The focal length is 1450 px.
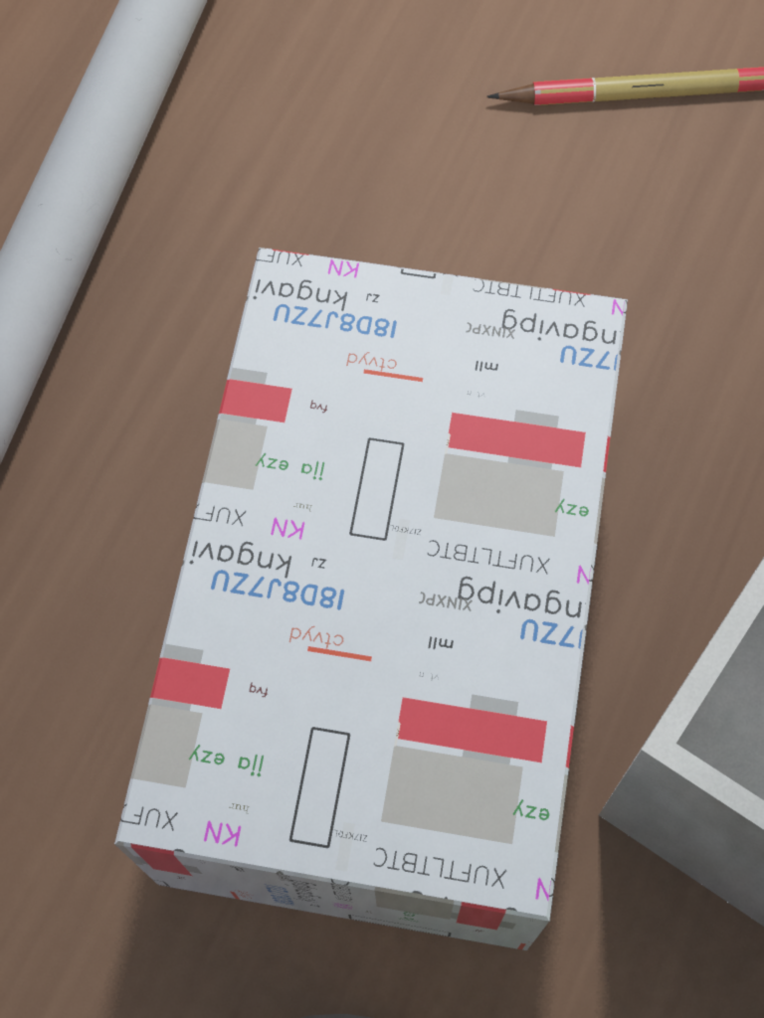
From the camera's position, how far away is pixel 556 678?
1.086 ft

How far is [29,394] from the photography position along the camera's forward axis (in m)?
0.42

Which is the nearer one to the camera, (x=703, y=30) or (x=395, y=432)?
(x=395, y=432)

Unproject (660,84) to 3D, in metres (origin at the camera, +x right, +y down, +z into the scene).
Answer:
(0.089, -0.136, 0.464)

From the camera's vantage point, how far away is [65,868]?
0.38 metres

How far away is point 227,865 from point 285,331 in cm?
13.3

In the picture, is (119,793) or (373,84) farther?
(373,84)

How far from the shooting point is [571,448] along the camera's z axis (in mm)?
353

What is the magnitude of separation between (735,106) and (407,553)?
0.22 metres

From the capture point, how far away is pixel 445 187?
0.46 m

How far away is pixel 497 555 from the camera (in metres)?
0.34

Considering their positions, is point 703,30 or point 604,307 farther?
point 703,30

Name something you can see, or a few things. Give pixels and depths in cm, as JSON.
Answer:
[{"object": "box", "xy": [384, 602], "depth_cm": 33.9}]

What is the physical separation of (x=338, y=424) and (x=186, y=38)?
0.584 feet

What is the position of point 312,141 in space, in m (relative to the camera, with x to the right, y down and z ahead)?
(-0.022, -0.118, 0.466)

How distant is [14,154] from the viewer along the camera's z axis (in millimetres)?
466

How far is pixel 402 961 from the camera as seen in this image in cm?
36.8

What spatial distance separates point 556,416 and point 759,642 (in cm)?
9.4
